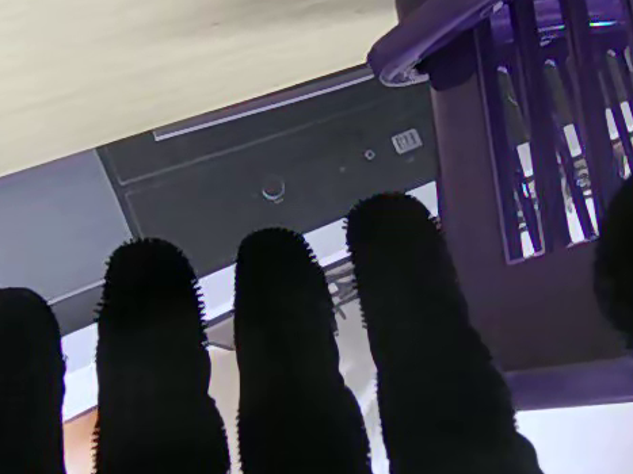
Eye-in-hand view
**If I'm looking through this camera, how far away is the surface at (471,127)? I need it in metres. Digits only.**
0.28

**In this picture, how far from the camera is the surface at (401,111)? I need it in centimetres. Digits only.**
65

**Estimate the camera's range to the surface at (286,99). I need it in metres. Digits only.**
0.57

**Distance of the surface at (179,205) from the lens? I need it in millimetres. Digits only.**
538

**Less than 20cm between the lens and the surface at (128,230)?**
No.

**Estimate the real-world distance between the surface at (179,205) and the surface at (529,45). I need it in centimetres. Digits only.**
33

